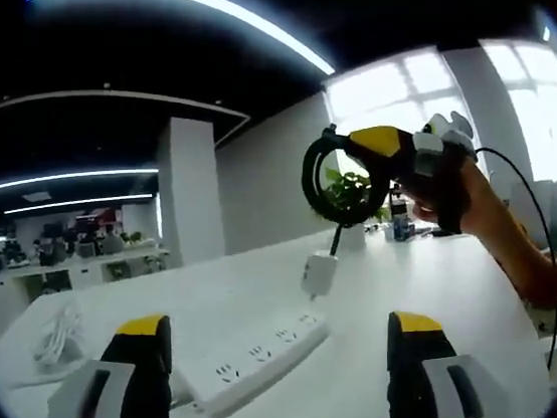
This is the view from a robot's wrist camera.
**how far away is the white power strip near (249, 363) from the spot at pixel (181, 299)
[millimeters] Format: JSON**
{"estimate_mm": 370}

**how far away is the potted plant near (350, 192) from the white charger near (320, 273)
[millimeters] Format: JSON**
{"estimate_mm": 758}

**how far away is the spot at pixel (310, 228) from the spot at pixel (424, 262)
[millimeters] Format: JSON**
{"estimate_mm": 2346}

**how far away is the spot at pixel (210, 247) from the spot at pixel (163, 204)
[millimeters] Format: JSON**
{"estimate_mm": 993}

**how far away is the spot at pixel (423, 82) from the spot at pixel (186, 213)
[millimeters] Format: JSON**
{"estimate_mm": 3439}

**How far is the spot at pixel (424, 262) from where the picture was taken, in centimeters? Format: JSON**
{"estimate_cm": 45.4}

